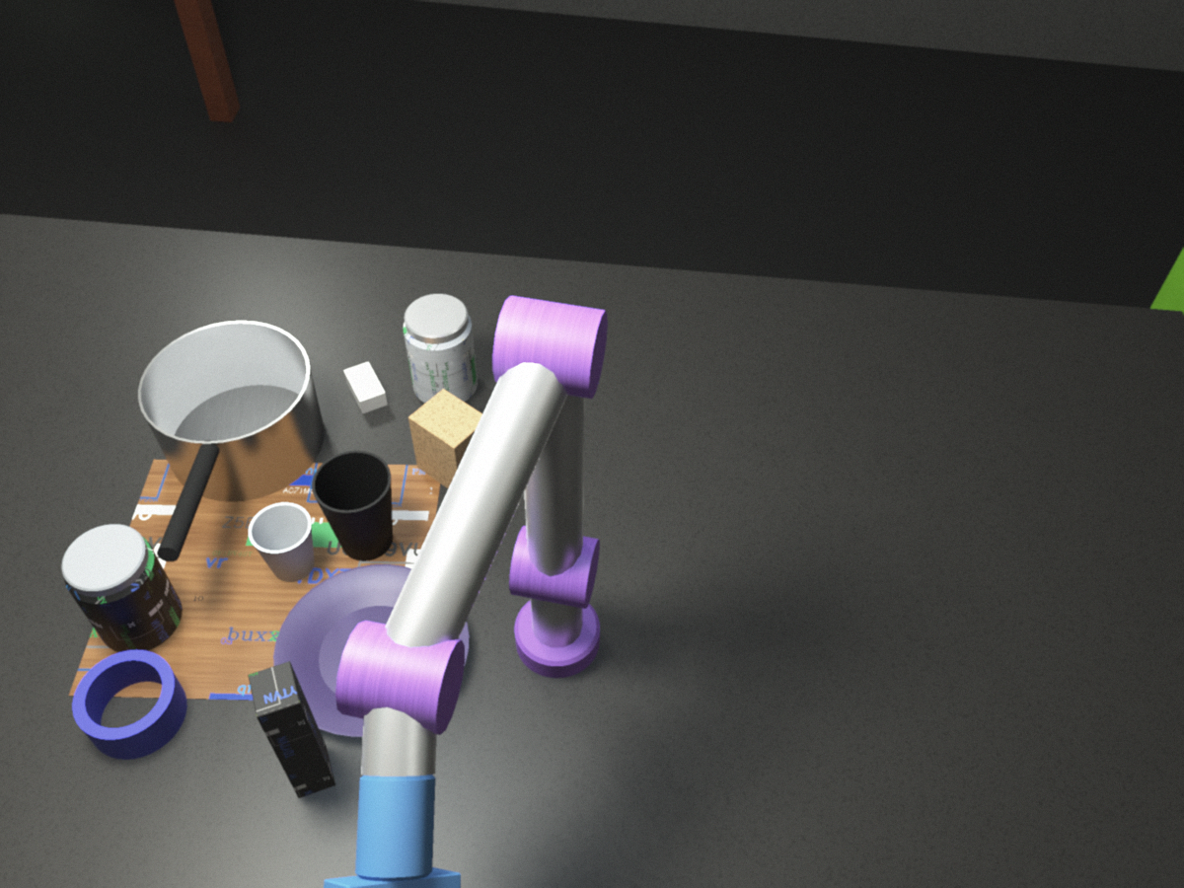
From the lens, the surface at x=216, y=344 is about 137 cm away.
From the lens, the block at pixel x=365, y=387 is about 141 cm away.
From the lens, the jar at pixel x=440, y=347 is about 133 cm away.
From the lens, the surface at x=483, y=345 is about 149 cm away.
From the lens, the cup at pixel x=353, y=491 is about 126 cm away.
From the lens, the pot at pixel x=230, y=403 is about 142 cm away.
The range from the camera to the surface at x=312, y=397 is 132 cm.
